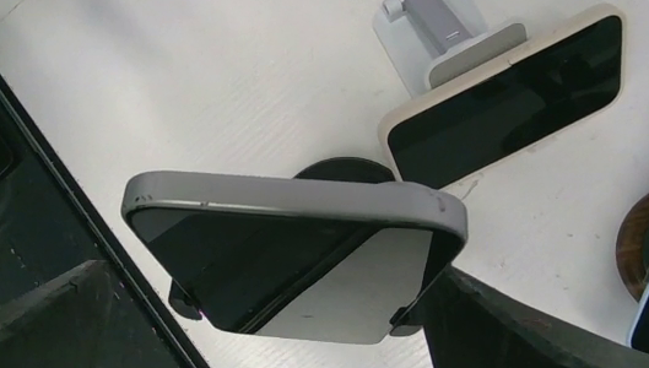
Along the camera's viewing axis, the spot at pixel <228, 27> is 413 mm out.
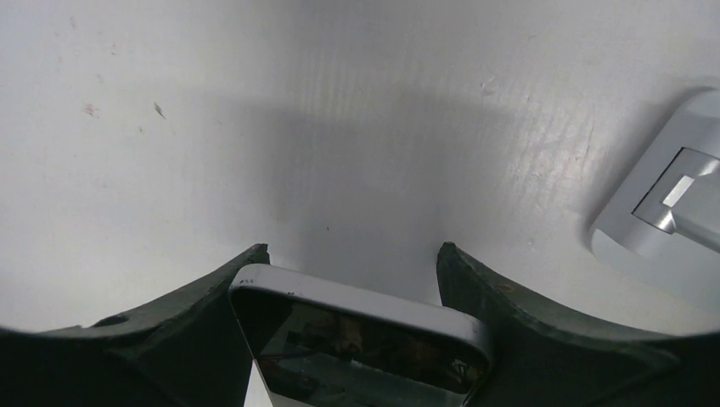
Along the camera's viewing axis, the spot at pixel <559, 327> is 68 mm out.
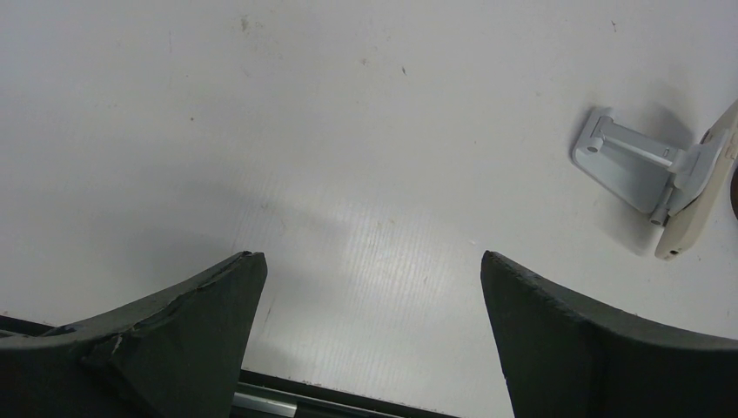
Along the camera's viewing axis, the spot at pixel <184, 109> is 281 mm out.
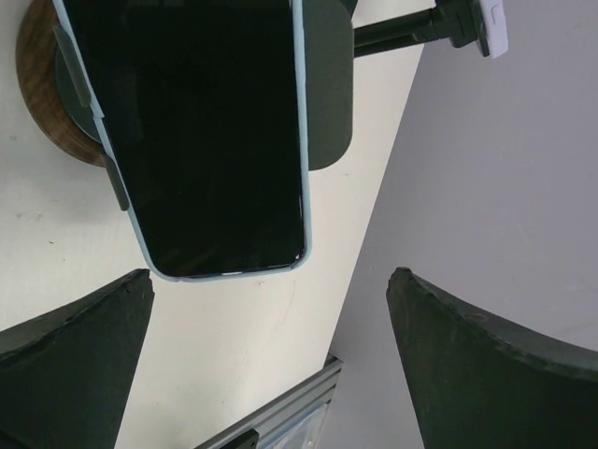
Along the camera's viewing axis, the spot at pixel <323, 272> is 468 mm out.
